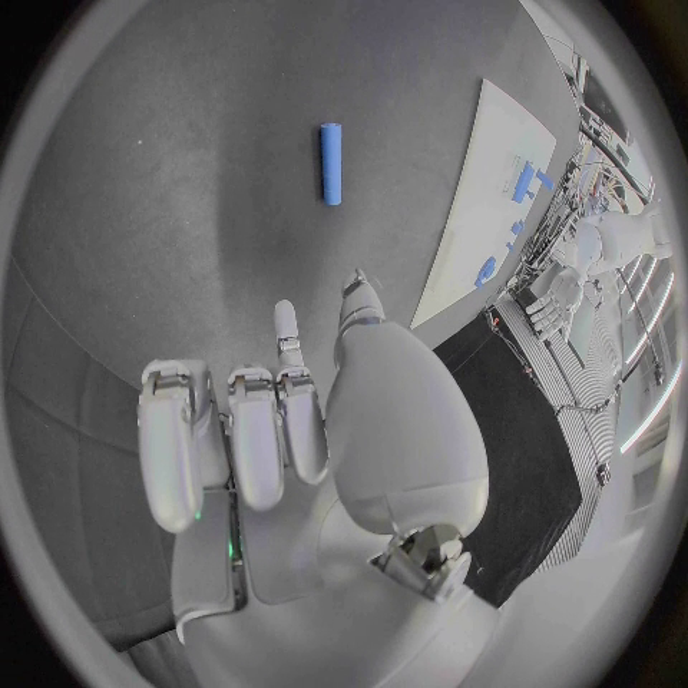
[request] Which is farther away in this picture, the spot at pixel (420, 141) or the spot at pixel (427, 238)? Answer in JSON.
[reply] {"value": "spot at pixel (427, 238)"}
[request] Camera-to-spot at pixel (301, 255) range in metres? Answer in JSON.
[reply] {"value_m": 0.184}
[request] Depth of the spot at pixel (318, 166) from the viewer in metres? Answer in JSON.
[reply] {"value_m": 0.131}
[request] Depth estimate for the spot at pixel (336, 139), please. In metres, please. Answer in JSON.
[reply] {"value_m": 0.110}
[request] Distance of the spot at pixel (447, 251) from the lens in metres? Answer in JSON.
[reply] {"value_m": 0.289}
